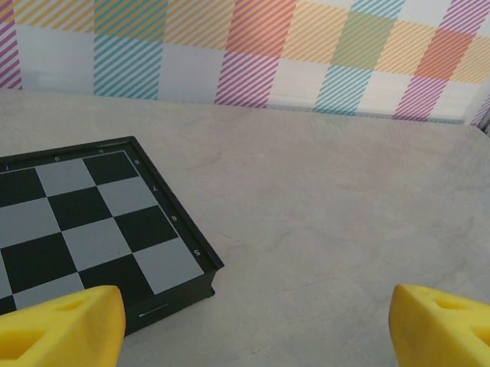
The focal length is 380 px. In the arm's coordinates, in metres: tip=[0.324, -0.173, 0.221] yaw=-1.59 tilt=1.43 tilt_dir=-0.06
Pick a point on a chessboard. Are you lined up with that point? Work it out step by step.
Chessboard: at (56, 229)
Where the gripper would land, going straight down: below the picture
Offset right in the picture: about -0.113 m
Offset up in the picture: about 0.152 m
Picture right, in the arm's axes = (cos(yaw), sin(yaw)) = (cos(-1.59), sin(-1.59)) = (-0.019, -1.000)
Picture up, in the arm's axes = (-sin(yaw), cos(yaw)) = (1.000, -0.019)
Move = offset right * picture right + offset up * picture up = -0.113 * (-0.019, -1.000) + 0.152 * (1.000, -0.019) = (0.154, 0.110) m
New position = tip + move = (0.324, -0.173) + (0.154, 0.110) = (0.478, -0.063) m
Distance to move = sqrt(0.154^2 + 0.110^2) = 0.189 m
Lined up (within 0.02 m)? 0.189 >= 0.02, so no
